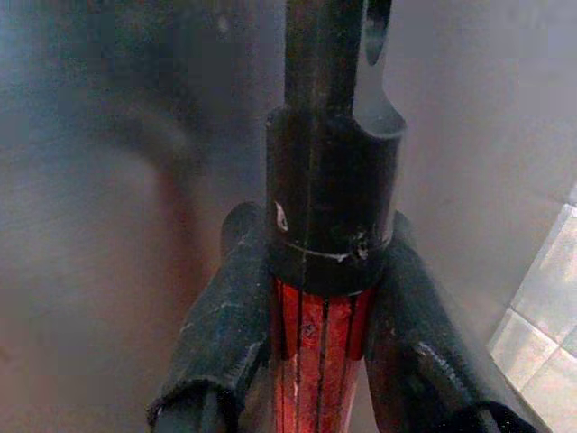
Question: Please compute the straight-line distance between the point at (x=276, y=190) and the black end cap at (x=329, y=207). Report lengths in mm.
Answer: It's about 10 millimeters.

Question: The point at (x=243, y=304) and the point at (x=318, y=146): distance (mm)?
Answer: Best guess: 29 millimeters.

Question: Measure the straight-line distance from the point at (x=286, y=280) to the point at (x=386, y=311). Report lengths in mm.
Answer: ~19 millimeters

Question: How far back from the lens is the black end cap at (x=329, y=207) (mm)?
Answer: Approximately 58 millimeters.

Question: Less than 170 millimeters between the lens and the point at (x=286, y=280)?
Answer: Yes.

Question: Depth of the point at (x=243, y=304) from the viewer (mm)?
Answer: The point at (x=243, y=304) sits about 62 millimeters away.

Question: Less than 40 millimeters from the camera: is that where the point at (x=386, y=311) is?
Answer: No.

